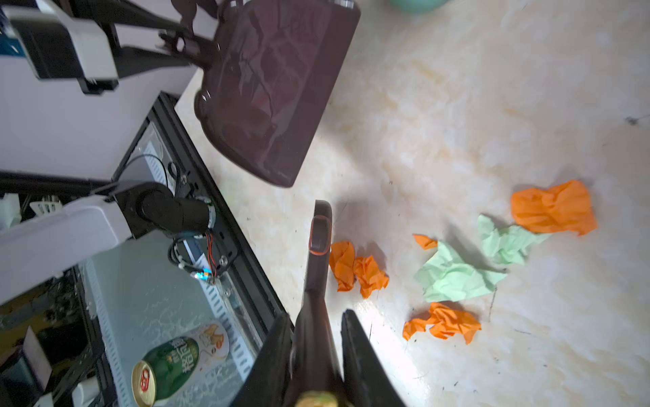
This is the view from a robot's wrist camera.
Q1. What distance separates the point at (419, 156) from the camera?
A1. The scene depth at the point at (419, 156) is 27.3 cm.

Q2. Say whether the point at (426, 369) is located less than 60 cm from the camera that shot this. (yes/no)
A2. yes

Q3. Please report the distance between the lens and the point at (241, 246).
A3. Relative to the camera, the point at (241, 246) sits at a depth of 38.7 cm.

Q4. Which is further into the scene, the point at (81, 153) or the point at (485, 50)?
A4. Of the point at (81, 153) and the point at (485, 50), the one with the larger depth is the point at (81, 153).

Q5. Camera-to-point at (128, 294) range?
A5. The camera is separated from the point at (128, 294) by 52.7 cm.

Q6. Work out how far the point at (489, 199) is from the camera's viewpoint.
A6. The image puts the point at (489, 199) at a depth of 23.9 cm.

